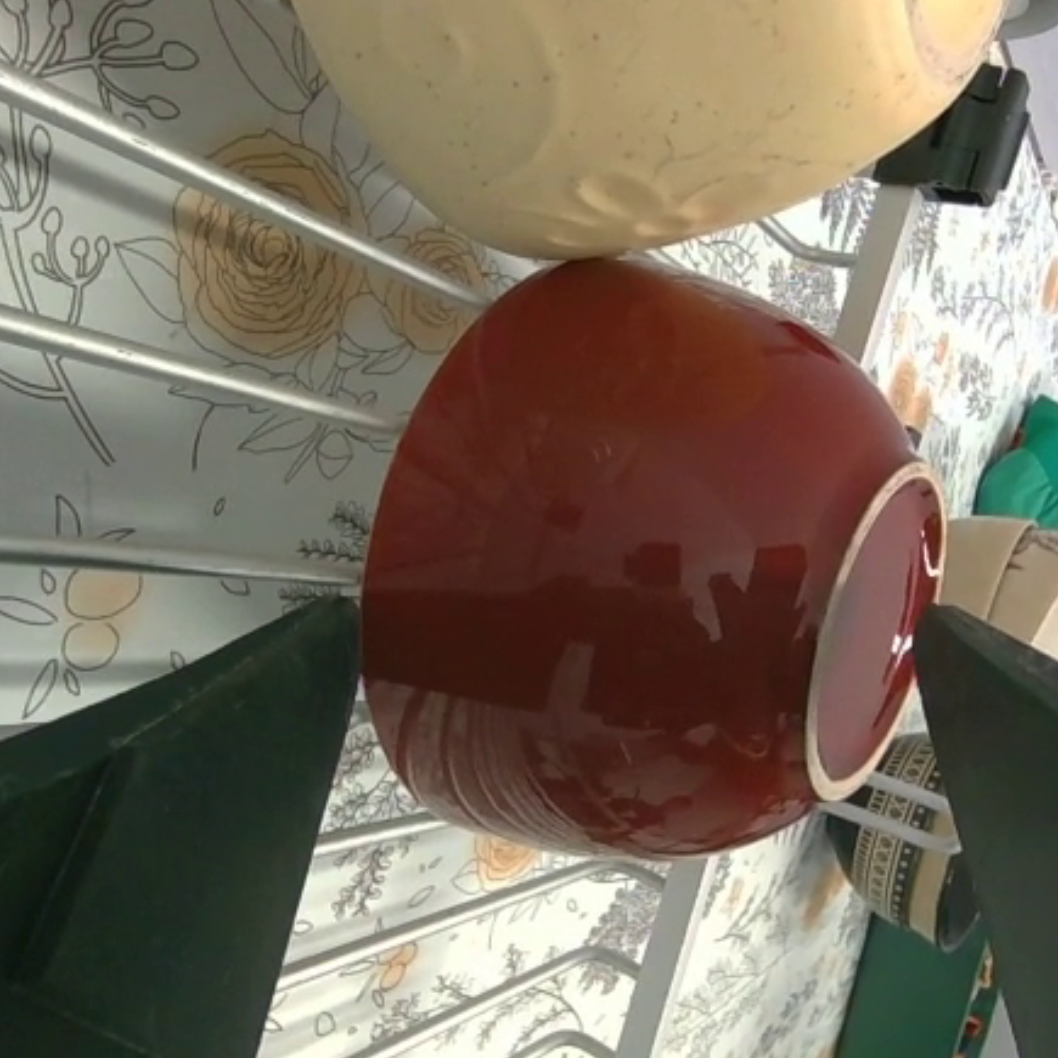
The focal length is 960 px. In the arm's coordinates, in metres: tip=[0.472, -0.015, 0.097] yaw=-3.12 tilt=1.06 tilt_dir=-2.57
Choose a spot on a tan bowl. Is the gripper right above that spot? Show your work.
Tan bowl: at (638, 62)
Where the gripper would land: (633, 622)
Offset right in the image ≈ -0.007 m
Offset up in the image ≈ 0.079 m
Image right, in the arm's axes = (cos(yaw), sin(yaw)) = (cos(-3.12), sin(-3.12)) = (-1.000, -0.022)
Image up, in the arm's axes = (-sin(yaw), cos(yaw)) = (0.022, -1.000)
Move = offset right × image right + offset up × image up = -0.007 × (-1.000, -0.022) + 0.079 × (0.022, -1.000) = (0.009, -0.079) m
New position = tip + move = (0.472, -0.015) + (0.009, -0.079) = (0.481, -0.094) m
Distance to move = √(0.009² + (-0.079)²) = 0.080 m
Lined up (within 0.02 m)? 0.080 ≥ 0.02, so no
